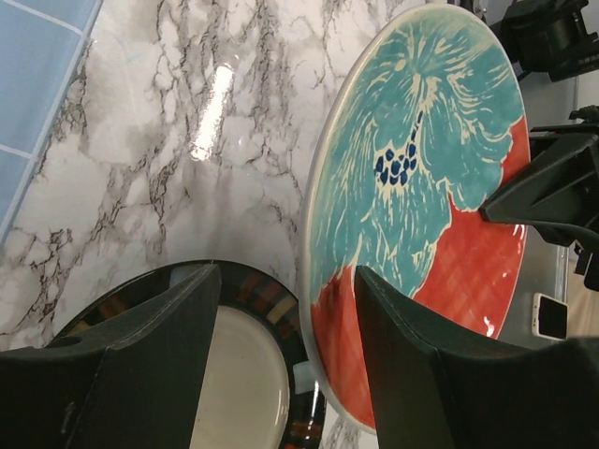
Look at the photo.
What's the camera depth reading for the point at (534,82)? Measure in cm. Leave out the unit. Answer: 74.5
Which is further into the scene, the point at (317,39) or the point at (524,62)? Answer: point at (524,62)
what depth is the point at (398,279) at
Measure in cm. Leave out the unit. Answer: 19.4
